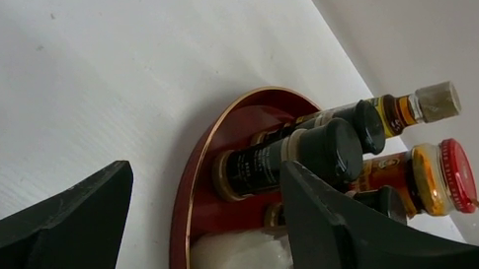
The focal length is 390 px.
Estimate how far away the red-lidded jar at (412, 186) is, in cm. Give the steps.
Physical size: about 5.3 cm
Endpoints: (406, 152), (418, 212)
Size in the image = sqrt((418 - 406)^2 + (212 - 152)^2) = 61 px
Distance = focal length * physical size / size in the image = 390 * 5.3 / 61 = 33.9 cm
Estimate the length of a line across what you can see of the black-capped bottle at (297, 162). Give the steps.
Physical size: about 10.7 cm
Endpoints: (216, 187), (360, 144)
Size in the image = sqrt((360 - 216)^2 + (187 - 144)^2) = 150 px
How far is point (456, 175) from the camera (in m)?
0.32
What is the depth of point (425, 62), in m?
0.57
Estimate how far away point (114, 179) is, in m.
0.13
